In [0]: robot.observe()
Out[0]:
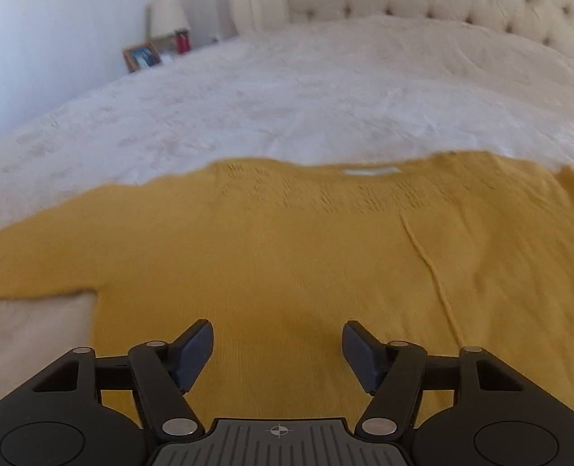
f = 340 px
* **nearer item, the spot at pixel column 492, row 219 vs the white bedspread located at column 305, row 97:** the spot at pixel column 492, row 219
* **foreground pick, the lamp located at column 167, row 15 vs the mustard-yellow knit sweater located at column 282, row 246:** the mustard-yellow knit sweater
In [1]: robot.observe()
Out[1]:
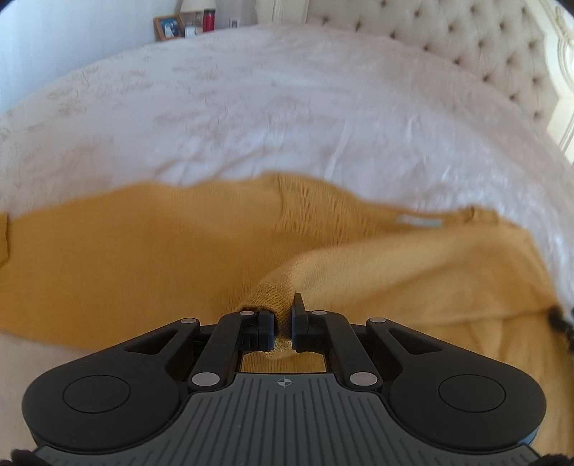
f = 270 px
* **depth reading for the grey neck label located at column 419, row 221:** 22.4 centimetres
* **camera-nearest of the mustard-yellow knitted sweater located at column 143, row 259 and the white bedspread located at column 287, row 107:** the mustard-yellow knitted sweater
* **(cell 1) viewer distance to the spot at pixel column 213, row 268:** 16.2 centimetres
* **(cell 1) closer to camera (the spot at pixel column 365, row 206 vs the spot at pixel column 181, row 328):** the spot at pixel column 181, row 328
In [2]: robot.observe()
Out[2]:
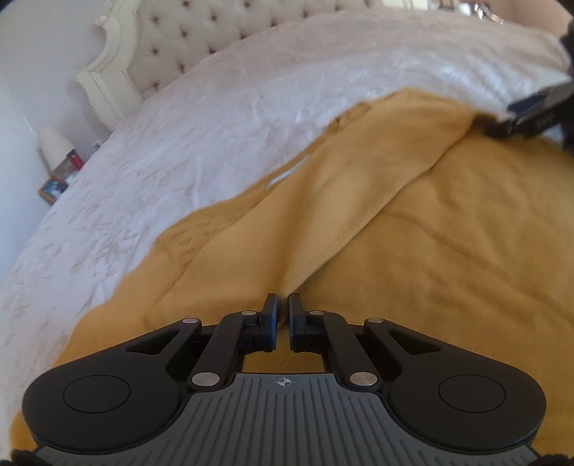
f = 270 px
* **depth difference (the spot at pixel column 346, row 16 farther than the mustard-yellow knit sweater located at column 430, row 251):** 54.4 centimetres
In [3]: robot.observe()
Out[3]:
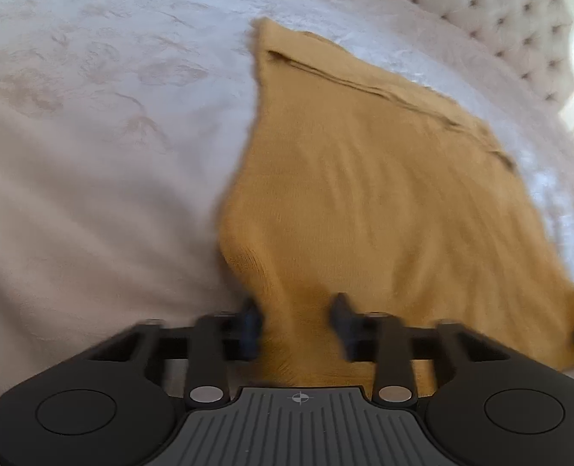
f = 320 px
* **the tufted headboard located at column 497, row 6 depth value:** 88.9 centimetres
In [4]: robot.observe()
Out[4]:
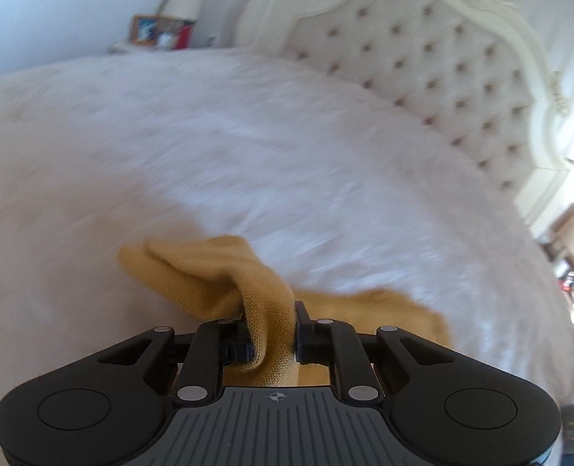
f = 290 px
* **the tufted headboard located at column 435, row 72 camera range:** 93.6 centimetres
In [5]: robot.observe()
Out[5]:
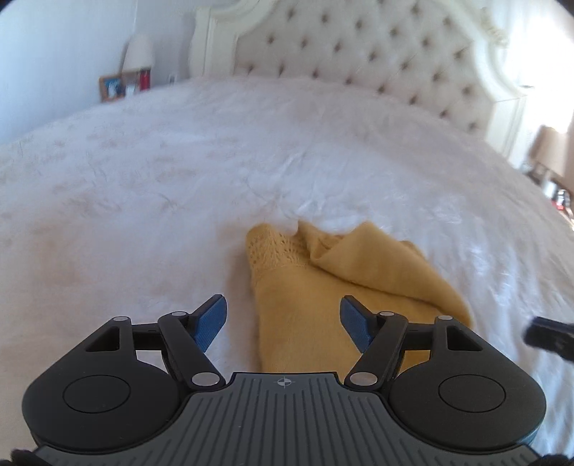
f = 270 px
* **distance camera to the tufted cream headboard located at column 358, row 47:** 89.0 centimetres
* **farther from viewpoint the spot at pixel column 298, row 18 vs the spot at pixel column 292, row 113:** the spot at pixel column 298, row 18
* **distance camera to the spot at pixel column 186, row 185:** 35.1 centimetres
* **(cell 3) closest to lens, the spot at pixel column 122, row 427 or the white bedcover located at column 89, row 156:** the spot at pixel column 122, row 427
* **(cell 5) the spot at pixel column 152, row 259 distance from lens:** 24.1 centimetres
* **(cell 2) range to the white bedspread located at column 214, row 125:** 44.0 centimetres
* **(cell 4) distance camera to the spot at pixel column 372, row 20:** 92.0 centimetres
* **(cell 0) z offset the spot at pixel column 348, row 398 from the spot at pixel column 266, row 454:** 7.8 centimetres
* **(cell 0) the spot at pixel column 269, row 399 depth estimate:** 13.2 centimetres
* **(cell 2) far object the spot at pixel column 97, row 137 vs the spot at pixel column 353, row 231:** the spot at pixel column 97, row 137
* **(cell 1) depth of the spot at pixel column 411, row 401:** 4.8 centimetres
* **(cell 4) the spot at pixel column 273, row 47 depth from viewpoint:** 112.7 centimetres
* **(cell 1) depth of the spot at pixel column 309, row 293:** 14.4 centimetres
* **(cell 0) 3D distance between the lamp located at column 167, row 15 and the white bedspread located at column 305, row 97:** 127.4 centimetres
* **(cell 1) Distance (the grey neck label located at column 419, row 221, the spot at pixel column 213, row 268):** 18.4 centimetres
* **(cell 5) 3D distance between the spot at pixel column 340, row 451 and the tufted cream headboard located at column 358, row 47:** 125.3 centimetres
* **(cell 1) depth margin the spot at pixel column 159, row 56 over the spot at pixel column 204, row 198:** 24.3 centimetres
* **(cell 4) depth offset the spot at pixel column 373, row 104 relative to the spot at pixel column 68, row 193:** 68.0 centimetres
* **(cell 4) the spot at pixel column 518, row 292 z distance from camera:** 53.1 centimetres
